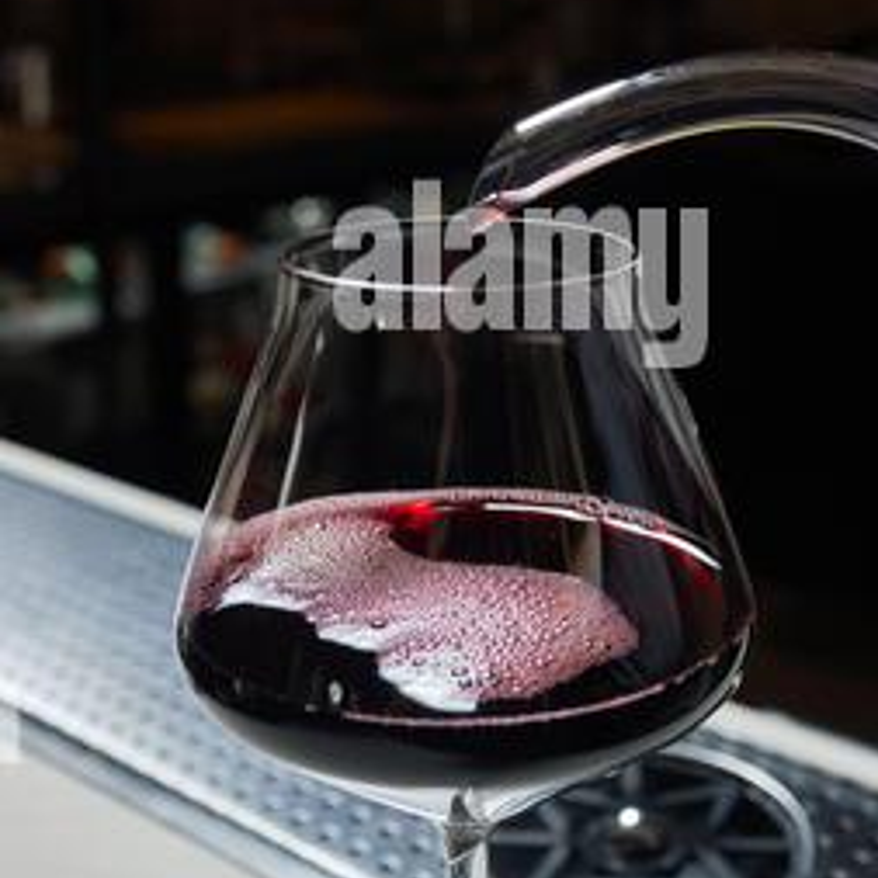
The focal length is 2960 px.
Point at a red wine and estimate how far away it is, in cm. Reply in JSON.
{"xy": [459, 633], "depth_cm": 54.7}
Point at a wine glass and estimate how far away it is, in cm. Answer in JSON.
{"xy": [463, 543], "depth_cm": 56.2}
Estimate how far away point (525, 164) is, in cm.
53.0
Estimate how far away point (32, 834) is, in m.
0.725
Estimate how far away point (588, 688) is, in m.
0.542
